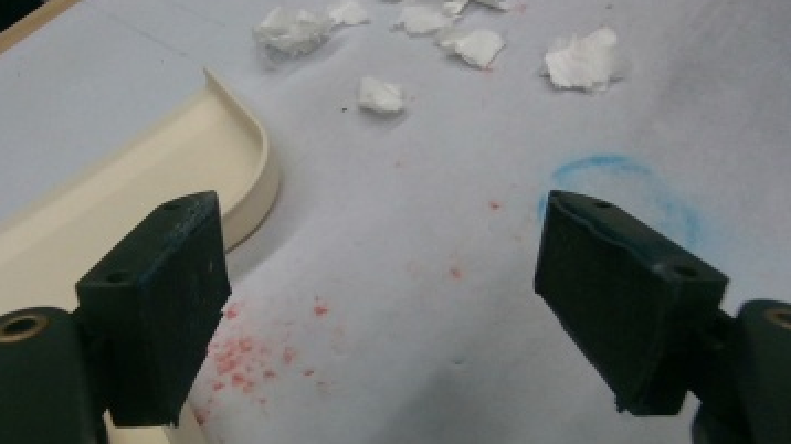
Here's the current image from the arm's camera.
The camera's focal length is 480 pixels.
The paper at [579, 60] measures 2.7 centimetres across.
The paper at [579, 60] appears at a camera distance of 19.2 centimetres.
